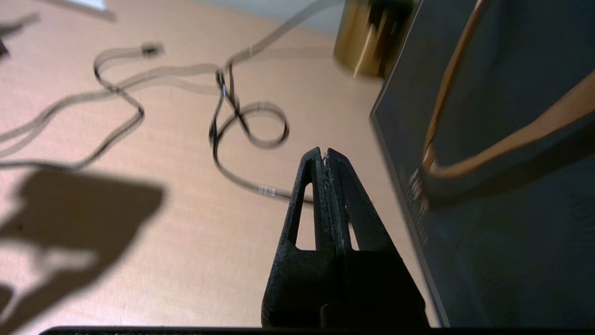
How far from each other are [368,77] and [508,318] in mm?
369

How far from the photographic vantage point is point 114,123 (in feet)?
1.134

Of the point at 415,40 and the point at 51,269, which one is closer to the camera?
the point at 51,269

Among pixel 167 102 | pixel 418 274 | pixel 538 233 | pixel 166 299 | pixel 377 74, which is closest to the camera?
pixel 538 233

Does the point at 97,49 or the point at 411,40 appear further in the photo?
the point at 97,49

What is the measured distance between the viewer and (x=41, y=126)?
330 mm

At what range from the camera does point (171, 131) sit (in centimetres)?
35.0

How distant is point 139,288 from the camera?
0.787ft

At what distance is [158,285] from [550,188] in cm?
28.2

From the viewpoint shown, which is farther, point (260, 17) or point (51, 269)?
point (260, 17)

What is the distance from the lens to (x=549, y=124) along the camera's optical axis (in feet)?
0.459

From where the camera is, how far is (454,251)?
0.816 ft

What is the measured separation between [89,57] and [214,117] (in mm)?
209

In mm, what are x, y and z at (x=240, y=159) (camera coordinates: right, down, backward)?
(-64, -10, -339)

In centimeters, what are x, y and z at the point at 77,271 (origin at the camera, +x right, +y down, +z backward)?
(-17.8, 8.4, -24.3)

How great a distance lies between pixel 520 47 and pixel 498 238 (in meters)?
0.128

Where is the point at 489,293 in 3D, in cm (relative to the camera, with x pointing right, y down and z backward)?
(13.8, 9.0, -21.2)

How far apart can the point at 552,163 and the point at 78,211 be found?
366 millimetres

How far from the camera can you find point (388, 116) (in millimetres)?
365

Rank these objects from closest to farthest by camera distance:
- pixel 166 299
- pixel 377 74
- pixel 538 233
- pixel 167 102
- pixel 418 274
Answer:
pixel 538 233 → pixel 166 299 → pixel 418 274 → pixel 167 102 → pixel 377 74

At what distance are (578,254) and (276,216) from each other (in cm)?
22.2

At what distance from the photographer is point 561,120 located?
0.441ft

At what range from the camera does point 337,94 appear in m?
0.435
